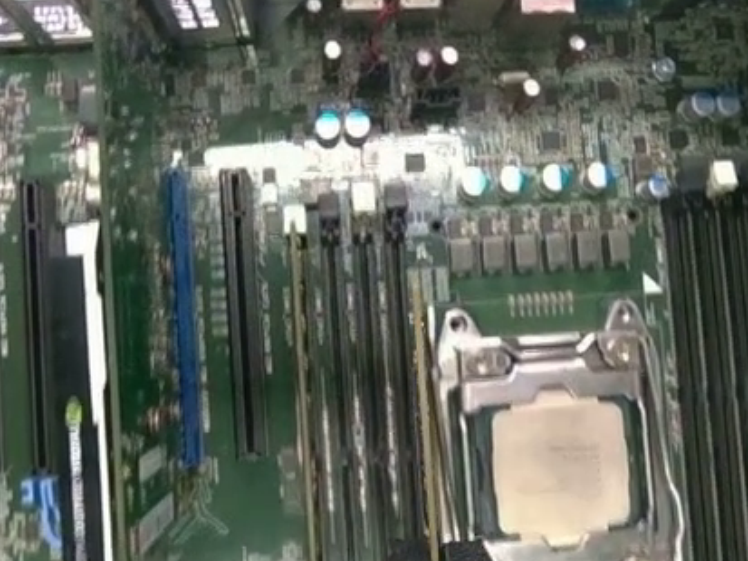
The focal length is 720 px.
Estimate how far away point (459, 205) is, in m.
0.235
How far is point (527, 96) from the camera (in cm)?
23.0
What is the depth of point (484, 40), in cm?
23.8
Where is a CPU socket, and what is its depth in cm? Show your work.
Position in the image: (558, 467)
Opposite edges: (444, 457), (664, 445)
Apparent span = √((664 − 444)² + (457 − 445)²) = 220 px
Actual span ≈ 7.2 cm
Depth = focal length × actual span / apparent span = 720 × 7.2 / 220 = 23.6 cm
